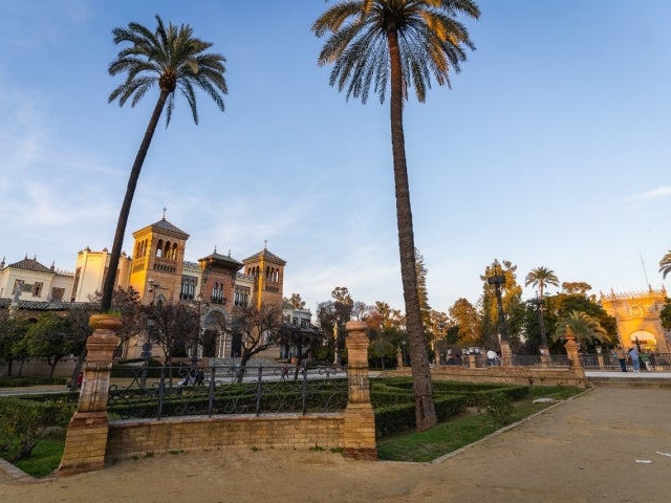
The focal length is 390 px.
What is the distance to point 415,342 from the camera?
36.9ft

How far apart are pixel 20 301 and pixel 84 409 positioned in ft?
131

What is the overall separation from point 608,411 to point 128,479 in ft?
44.2

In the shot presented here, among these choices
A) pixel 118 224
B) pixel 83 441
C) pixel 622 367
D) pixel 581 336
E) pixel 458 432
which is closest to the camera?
pixel 83 441

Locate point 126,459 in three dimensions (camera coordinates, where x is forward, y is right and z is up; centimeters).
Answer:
(701, -374, -372)

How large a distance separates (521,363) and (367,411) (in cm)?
2729

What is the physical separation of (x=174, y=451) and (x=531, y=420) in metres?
9.33

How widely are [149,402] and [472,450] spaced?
8374mm

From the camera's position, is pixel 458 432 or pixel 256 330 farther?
pixel 256 330

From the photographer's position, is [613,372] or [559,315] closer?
[613,372]

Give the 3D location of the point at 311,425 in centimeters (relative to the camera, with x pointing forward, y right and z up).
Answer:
(788, -47, -349)

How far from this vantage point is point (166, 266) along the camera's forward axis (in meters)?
46.9

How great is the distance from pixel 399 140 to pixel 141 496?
11326 mm

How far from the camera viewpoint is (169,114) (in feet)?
67.8

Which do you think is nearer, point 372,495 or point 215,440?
point 372,495

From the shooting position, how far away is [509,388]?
1657 cm

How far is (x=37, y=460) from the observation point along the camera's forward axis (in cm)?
722

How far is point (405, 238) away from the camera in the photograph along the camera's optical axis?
11.9m

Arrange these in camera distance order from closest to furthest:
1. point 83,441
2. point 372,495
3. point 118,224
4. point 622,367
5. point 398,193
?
point 372,495, point 83,441, point 398,193, point 118,224, point 622,367

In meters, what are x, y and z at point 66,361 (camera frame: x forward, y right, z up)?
(34.83, -23.96, -9.77)

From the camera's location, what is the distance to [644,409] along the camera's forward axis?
12718mm

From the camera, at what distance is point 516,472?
20.8 ft

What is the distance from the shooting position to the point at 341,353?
172ft
